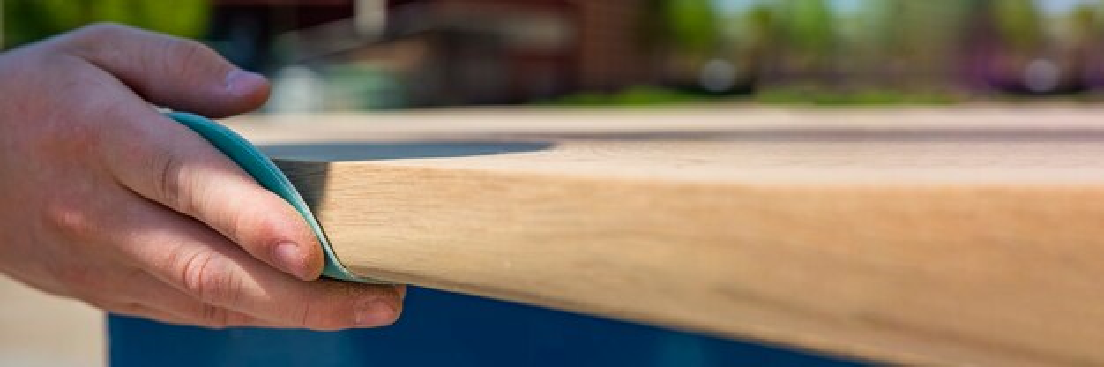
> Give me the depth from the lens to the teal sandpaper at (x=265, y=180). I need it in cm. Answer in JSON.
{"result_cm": 65.5}
